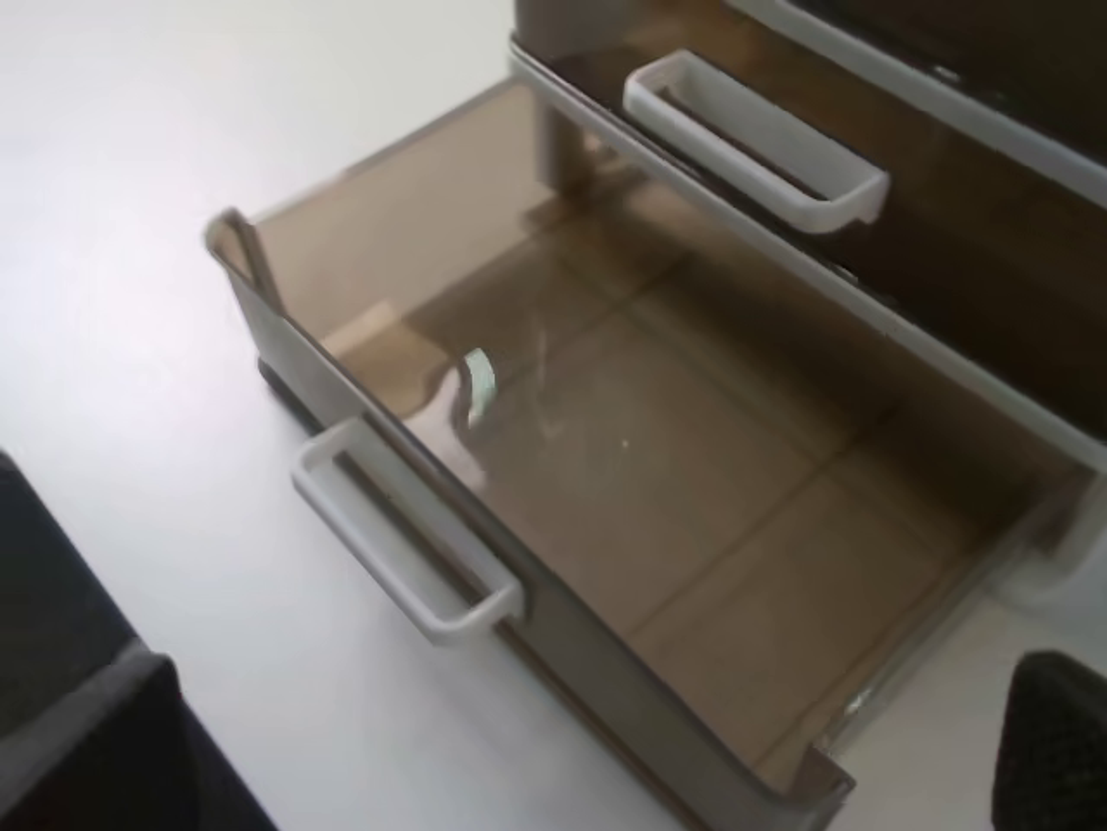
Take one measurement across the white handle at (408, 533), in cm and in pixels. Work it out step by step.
Real span: about 3.7 cm
Edges: (369, 571), (442, 502)
Apparent span = sqrt((442 - 369)^2 + (571 - 502)^2) = 100 px
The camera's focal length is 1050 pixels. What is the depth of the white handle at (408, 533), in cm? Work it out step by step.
Distance = focal length * real span / apparent span = 1050 * 3.7 / 100 = 38.9 cm
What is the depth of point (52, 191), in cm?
58.0
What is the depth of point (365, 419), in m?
0.394
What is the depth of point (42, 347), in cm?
51.3
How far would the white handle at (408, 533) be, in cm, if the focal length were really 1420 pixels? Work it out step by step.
Distance = focal length * real span / apparent span = 1420 * 3.7 / 100 = 52.5 cm
